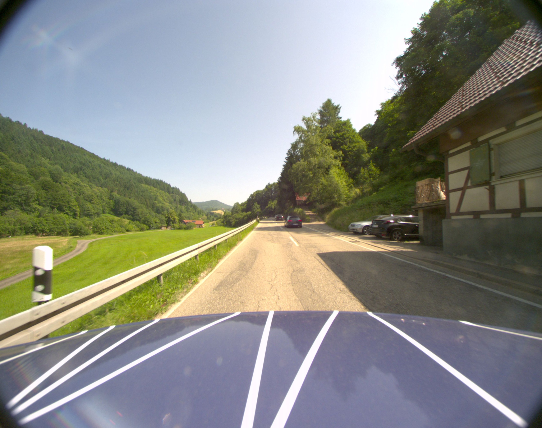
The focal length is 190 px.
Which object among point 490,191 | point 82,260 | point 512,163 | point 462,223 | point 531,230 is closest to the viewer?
point 531,230

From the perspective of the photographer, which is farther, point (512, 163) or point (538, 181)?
point (512, 163)

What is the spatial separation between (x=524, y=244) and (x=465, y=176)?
236cm

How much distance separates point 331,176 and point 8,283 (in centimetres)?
5405

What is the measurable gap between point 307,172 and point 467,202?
34.1 meters

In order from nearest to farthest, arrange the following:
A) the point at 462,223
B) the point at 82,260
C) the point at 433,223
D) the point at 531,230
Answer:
the point at 531,230, the point at 462,223, the point at 433,223, the point at 82,260

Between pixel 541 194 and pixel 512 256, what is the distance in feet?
4.89

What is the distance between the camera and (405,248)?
965 cm

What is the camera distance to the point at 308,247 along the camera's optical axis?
993cm

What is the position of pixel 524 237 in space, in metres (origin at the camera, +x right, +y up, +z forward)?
(5.74, -0.48, 4.32)

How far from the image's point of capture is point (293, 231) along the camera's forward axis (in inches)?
758

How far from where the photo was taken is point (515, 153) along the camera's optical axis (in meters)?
4.61

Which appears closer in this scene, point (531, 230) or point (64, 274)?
point (531, 230)

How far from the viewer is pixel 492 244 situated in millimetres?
4922

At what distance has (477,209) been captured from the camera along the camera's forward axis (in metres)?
5.42

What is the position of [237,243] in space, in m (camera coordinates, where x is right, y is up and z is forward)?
(-2.06, -1.61, 11.20)

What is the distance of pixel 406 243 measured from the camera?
37.4 feet

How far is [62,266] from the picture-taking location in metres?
38.9

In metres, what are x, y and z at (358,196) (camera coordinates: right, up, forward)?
(17.10, 3.83, 37.58)

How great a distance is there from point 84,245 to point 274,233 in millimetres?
86681

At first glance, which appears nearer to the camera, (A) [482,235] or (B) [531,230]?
(B) [531,230]

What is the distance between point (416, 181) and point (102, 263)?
194 ft

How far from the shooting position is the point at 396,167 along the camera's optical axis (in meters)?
32.6
